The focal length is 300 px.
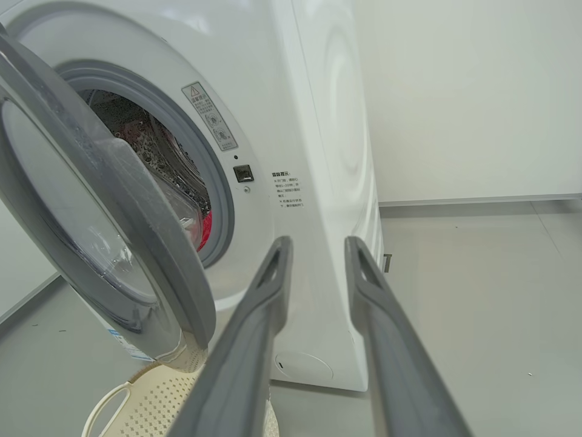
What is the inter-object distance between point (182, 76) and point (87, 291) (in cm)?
41.0

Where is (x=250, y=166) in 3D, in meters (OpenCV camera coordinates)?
(-0.048, -0.062, 0.362)

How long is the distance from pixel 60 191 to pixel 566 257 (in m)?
1.101

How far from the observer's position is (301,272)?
1.317 ft

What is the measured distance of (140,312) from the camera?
18.08 inches

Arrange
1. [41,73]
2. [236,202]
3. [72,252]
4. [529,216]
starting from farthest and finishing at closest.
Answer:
1. [529,216]
2. [72,252]
3. [236,202]
4. [41,73]

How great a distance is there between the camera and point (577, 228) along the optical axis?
77.3 cm

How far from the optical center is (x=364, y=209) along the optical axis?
583 millimetres

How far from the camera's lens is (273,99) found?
294 millimetres

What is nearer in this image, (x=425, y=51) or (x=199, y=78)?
(x=199, y=78)

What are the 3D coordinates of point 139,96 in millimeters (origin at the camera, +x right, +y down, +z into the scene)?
(-168, -134, 344)

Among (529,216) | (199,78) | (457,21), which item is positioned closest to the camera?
(199,78)

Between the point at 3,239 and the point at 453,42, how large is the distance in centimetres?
150.1

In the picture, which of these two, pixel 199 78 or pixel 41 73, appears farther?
pixel 199 78

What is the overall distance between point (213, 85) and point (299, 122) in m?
0.093

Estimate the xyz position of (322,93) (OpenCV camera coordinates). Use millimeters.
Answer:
(37, -147, 360)

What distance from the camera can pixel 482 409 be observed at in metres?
0.460

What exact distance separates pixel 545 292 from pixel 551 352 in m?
0.169

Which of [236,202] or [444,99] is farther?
[444,99]

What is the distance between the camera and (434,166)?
85.6cm

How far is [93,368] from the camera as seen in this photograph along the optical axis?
2.586 ft

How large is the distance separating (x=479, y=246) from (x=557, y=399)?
0.447 meters

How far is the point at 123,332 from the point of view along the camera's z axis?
0.474 metres
